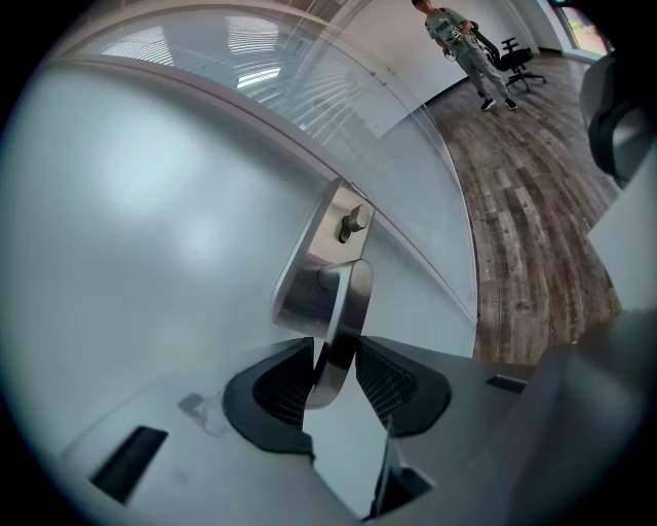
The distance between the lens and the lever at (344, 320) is 9.1 cm.
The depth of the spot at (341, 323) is 9.0 cm.
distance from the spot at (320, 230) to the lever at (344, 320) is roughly 7.6 cm
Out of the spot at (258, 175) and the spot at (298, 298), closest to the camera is the spot at (298, 298).
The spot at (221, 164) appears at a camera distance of 14.3 cm.
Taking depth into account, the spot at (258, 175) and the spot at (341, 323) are 19.2 cm apart.
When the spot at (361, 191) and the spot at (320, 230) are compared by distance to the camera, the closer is the spot at (320, 230).
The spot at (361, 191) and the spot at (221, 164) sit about 19.8 cm from each other.
